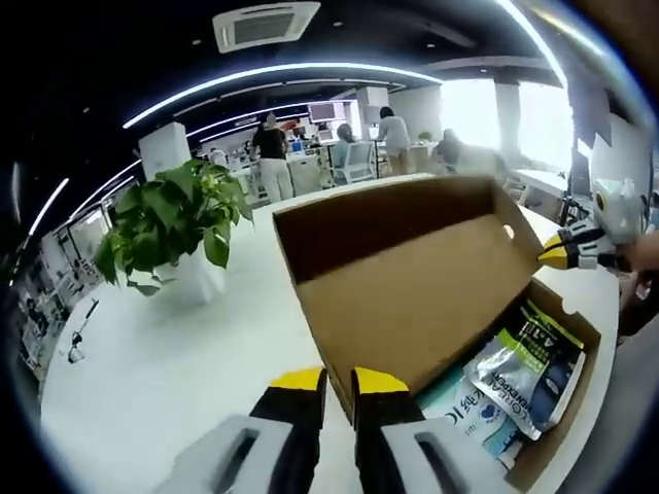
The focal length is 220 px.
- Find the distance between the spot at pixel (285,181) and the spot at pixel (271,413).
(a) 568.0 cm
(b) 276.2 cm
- b
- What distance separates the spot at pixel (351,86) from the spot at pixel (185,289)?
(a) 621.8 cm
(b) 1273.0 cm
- a
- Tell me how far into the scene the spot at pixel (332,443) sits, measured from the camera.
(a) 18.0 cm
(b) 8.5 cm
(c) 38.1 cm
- a
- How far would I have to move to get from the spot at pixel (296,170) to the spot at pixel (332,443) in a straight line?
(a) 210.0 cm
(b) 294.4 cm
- b
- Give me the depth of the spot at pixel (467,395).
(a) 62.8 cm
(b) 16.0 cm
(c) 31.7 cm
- b
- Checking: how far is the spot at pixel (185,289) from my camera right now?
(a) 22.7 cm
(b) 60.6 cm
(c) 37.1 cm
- c
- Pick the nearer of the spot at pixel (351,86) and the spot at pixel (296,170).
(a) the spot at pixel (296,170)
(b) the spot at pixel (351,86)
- a
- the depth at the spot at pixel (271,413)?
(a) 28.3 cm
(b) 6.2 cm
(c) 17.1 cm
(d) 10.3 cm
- b
